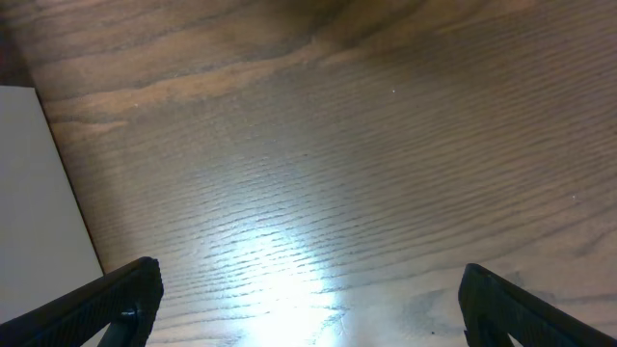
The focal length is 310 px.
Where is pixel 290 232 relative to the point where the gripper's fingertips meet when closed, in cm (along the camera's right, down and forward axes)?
(-1.1, 1.0, 13.5)

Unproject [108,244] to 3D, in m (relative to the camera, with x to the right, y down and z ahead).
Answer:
(-0.149, 0.055, 0.235)

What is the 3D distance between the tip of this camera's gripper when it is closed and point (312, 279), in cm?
14.9

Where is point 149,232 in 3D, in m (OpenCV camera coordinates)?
(-0.116, 0.045, 0.233)

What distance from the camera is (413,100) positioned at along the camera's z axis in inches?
8.21

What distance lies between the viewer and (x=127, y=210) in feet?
0.75

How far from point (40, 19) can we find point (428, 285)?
328 mm

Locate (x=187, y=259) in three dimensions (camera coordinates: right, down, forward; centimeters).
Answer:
(-8.9, 6.6, 23.6)

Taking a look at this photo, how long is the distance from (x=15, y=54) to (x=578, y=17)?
1.207 ft

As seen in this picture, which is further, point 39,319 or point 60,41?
point 60,41

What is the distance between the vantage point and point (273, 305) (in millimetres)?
242

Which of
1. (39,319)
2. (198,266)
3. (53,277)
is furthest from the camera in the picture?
(198,266)

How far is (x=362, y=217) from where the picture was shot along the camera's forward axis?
0.23m

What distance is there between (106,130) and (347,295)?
213 mm

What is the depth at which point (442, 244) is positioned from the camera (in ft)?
0.75

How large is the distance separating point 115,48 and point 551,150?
30.4 centimetres

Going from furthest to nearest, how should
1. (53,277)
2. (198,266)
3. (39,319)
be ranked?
(198,266) → (53,277) → (39,319)

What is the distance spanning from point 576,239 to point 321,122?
0.20 metres

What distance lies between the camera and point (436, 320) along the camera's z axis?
241mm

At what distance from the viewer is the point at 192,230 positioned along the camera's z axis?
23.1 cm

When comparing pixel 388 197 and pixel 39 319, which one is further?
pixel 388 197

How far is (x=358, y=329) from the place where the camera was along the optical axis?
0.24 meters

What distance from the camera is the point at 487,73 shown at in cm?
20.4

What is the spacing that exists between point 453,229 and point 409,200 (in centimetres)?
4.0

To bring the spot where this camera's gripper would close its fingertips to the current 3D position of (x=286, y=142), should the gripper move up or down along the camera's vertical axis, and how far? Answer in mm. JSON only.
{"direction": "up", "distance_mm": 56}

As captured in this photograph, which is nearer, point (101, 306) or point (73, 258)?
point (101, 306)

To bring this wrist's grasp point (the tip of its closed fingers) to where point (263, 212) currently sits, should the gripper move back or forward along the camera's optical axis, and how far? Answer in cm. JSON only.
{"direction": "forward", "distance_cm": 13.2}
